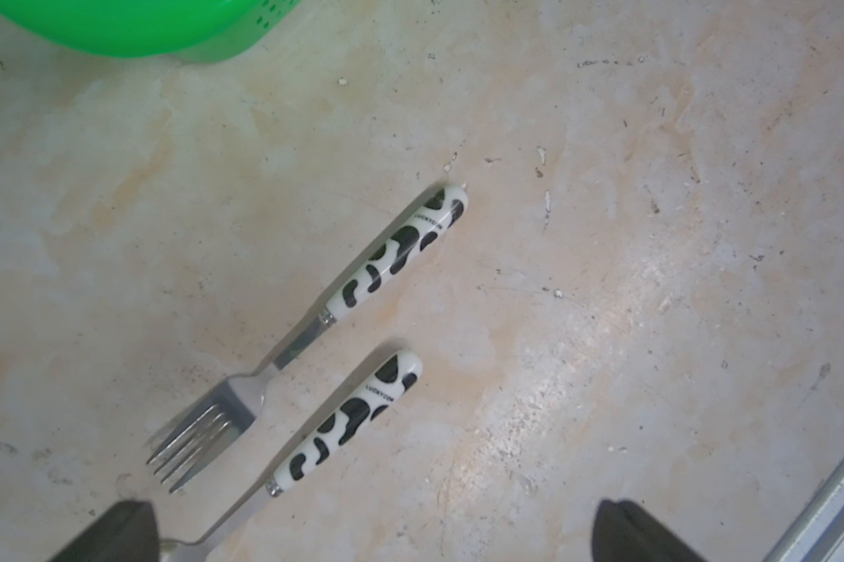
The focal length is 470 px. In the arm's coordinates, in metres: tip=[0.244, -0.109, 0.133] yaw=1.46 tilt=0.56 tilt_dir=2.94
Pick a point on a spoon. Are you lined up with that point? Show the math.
Spoon: at (342, 426)
Going straight down, the gripper lands at: (342, 384)
Offset right in the picture ≈ 0.000 m
Offset up in the picture ≈ -0.015 m
Picture right, in the arm's axes = (cos(yaw), sin(yaw)) = (cos(1.46), sin(1.46)) = (0.111, 0.994)
Picture up, in the arm's axes = (-sin(yaw), cos(yaw)) = (-0.994, 0.111)
Move = offset right * picture right + offset up * picture up = 0.000 * (0.111, 0.994) + (-0.015) * (-0.994, 0.111) = (0.015, -0.002) m
New position = tip + move = (0.244, -0.109) + (0.015, -0.002) = (0.259, -0.111) m
Length of the move = sqrt(0.015^2 + (-0.002)^2) = 0.015 m
Lined up (within 0.02 m)? 0.015 < 0.02, so yes
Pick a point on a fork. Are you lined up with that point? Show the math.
Fork: at (356, 285)
Going straight down, the gripper lands at: (342, 384)
Offset right in the picture ≈ 0.006 m
Offset up in the picture ≈ 0.042 m
Picture right, in the arm's axes = (cos(yaw), sin(yaw)) = (cos(1.46), sin(1.46)) = (0.111, 0.994)
Picture up, in the arm's axes = (-sin(yaw), cos(yaw)) = (-0.994, 0.111)
Move = offset right * picture right + offset up * picture up = 0.006 * (0.111, 0.994) + 0.042 * (-0.994, 0.111) = (-0.041, 0.011) m
New position = tip + move = (0.244, -0.109) + (-0.041, 0.011) = (0.203, -0.098) m
Length of the move = sqrt((-0.041)^2 + 0.011^2) = 0.042 m
Lined up (within 0.02 m)? 0.042 >= 0.02, so no
